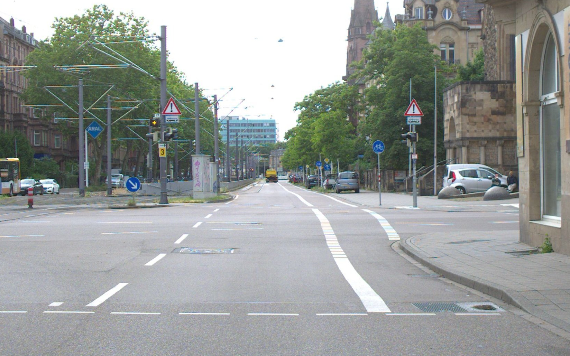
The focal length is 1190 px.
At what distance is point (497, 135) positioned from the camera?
71.9m

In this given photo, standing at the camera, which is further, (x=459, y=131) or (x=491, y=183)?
(x=459, y=131)

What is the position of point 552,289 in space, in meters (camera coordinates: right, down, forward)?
(3.14, 1.30, 13.94)

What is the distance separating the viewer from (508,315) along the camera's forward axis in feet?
40.4

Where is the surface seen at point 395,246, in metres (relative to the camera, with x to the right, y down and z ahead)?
(2.26, 1.39, 24.12)

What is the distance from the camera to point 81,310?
12.5 metres

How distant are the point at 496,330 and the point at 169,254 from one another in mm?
11032

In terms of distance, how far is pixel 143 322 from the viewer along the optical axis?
11563 mm

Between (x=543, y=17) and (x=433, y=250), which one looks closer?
(x=543, y=17)

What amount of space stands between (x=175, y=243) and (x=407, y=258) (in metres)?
5.28

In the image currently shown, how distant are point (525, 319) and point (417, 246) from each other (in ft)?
36.4

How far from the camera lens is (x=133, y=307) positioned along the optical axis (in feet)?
42.5

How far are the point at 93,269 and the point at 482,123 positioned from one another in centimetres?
5635

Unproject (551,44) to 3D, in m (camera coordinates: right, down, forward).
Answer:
(4.61, -2.30, 20.56)

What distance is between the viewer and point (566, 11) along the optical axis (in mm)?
18871

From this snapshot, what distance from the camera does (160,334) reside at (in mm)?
10732

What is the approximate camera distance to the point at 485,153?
237 feet

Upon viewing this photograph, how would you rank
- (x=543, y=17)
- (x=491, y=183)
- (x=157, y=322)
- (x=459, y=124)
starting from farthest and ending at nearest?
(x=459, y=124), (x=491, y=183), (x=543, y=17), (x=157, y=322)

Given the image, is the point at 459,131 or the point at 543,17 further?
the point at 459,131

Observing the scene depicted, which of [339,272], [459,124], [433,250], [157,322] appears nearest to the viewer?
[157,322]

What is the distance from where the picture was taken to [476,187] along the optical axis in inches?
2522

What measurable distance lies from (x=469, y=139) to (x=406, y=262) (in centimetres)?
5254

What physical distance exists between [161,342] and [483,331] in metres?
3.05
